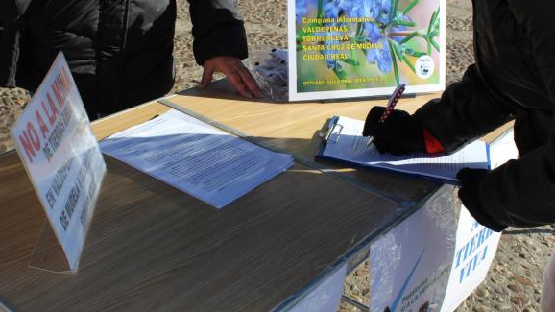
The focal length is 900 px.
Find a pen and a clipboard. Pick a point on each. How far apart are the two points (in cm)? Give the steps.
Pen: at (390, 107), depth ≈ 159.6 cm
Clipboard: at (334, 137), depth ≈ 165.1 cm
Gap across the image ≈ 10.8 cm
Depth gap = 165.1 − 159.6 = 5.5 cm
Distance = √(gap across the image² + depth gap²) = √(10.8² + 5.5²) = 12.1 cm
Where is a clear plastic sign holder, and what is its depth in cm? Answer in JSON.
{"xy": [60, 167], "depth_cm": 130.5}
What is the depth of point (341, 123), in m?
1.705
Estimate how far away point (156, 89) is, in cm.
191.4
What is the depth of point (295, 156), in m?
1.589
